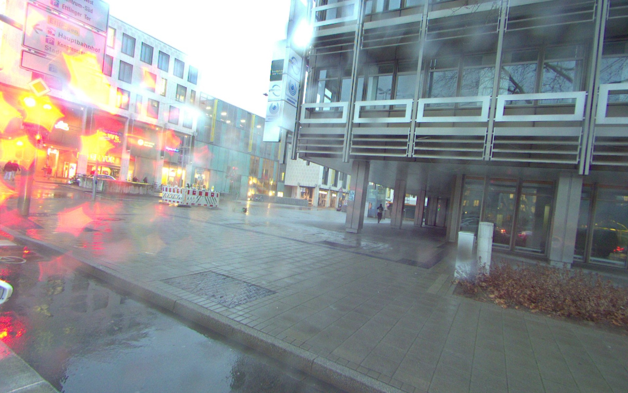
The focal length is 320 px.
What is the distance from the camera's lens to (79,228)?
835 centimetres

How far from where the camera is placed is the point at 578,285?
6.19 meters

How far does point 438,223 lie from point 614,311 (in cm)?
2984

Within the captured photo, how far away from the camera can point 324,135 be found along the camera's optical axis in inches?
573

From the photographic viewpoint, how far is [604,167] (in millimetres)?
9895

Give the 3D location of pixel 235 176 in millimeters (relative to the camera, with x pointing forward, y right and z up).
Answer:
(25065, -6174, 2193)

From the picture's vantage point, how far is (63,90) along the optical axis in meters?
38.1

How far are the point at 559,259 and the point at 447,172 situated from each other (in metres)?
5.40

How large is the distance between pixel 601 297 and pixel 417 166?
8.63 meters

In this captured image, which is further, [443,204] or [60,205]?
[443,204]

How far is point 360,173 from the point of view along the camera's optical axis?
46.4ft

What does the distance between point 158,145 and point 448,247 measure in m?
50.8

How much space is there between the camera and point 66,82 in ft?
31.9

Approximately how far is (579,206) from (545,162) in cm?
215

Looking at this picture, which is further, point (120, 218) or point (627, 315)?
point (120, 218)

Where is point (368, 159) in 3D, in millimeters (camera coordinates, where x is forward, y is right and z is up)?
(13655, 2223, 1844)

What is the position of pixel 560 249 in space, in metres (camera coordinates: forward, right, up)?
(10.70, 8.12, -1.40)

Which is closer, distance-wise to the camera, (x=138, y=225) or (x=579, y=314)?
(x=579, y=314)

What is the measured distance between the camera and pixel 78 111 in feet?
138

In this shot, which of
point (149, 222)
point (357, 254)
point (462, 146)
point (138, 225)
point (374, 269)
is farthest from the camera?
point (462, 146)

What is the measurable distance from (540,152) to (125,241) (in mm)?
11586

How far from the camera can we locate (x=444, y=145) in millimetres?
12140

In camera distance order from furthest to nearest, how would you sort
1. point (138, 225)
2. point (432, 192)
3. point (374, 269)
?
point (432, 192), point (138, 225), point (374, 269)
